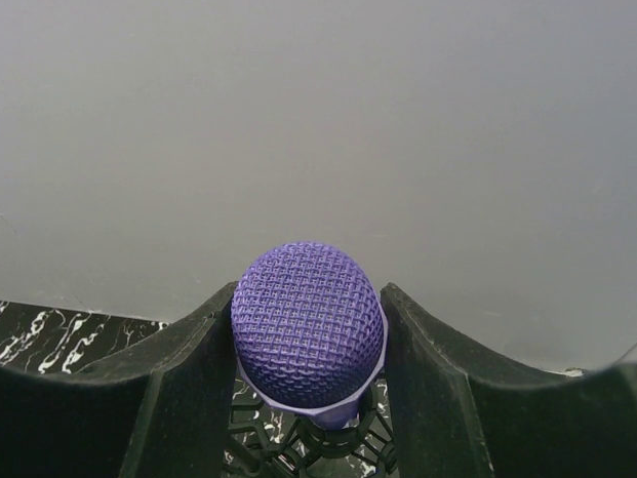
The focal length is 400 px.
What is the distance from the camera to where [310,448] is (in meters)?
0.244

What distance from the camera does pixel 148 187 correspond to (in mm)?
420

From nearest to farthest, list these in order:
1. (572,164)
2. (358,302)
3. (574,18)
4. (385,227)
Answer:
(358,302) → (574,18) → (572,164) → (385,227)

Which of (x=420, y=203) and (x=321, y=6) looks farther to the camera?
(x=420, y=203)

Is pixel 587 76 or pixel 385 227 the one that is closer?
pixel 587 76

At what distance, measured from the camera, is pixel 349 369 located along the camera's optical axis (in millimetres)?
105

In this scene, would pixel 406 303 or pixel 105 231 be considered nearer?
pixel 406 303

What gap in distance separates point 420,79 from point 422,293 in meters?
0.266

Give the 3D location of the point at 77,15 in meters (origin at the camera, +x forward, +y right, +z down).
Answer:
(0.292, -0.177, -0.164)

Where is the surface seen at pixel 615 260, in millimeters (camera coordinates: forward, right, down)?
(373, 278, 20)

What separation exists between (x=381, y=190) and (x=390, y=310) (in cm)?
25.6

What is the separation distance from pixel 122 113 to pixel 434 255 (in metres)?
0.327

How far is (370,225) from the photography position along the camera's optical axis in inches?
15.78

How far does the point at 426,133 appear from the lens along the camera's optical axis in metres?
0.311

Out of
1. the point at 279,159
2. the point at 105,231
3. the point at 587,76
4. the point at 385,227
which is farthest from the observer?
the point at 105,231

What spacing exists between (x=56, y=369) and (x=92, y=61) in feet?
1.182

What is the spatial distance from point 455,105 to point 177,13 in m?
0.206

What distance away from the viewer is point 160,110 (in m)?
0.342

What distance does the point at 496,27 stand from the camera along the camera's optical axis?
0.804 ft

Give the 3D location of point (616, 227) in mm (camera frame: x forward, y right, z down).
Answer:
(344, 257, -10)

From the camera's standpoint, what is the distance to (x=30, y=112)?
1.218 feet

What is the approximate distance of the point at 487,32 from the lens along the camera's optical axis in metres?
0.249

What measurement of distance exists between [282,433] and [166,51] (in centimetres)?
46.1
